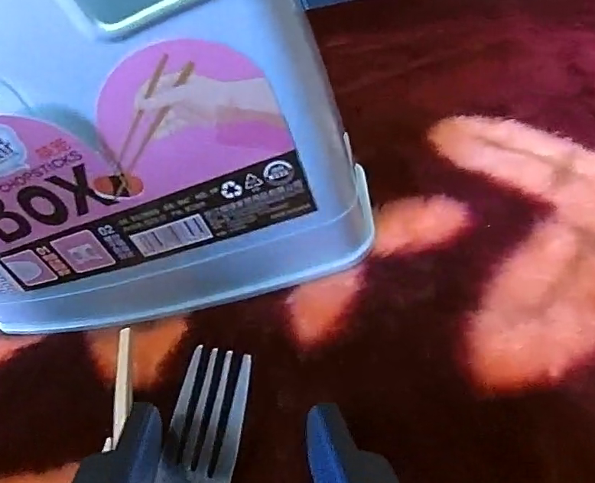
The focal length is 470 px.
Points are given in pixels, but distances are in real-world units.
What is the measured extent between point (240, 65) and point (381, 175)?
9.4 centimetres

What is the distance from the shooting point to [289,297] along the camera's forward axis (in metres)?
0.157

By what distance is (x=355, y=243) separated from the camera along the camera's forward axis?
16.3 centimetres

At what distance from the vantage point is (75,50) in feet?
0.333

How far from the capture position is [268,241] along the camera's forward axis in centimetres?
15.5

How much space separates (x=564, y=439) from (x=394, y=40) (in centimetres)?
25.3

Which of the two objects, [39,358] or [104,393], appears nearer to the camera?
[104,393]

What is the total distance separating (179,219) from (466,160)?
0.116 metres

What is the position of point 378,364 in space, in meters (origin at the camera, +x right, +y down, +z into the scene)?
(0.024, 0.034, 0.128)

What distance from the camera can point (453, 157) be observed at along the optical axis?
0.611 ft

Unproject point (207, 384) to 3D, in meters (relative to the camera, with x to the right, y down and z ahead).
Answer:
(-0.024, 0.039, 0.123)

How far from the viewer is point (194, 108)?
0.119 meters

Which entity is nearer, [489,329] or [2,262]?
[489,329]

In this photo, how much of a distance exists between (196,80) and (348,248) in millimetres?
79

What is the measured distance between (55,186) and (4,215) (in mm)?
27

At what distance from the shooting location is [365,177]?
193mm

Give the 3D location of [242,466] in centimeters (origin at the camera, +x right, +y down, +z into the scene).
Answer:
(-1.4, 6.1, 11.6)

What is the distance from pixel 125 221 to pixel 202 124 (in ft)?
0.145

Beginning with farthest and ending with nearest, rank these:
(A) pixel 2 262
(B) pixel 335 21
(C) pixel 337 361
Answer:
(B) pixel 335 21 → (A) pixel 2 262 → (C) pixel 337 361

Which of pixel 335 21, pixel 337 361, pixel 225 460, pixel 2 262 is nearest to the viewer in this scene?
pixel 225 460

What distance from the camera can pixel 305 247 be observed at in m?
0.159

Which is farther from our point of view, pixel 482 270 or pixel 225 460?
pixel 482 270

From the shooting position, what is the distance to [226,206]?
0.470 ft
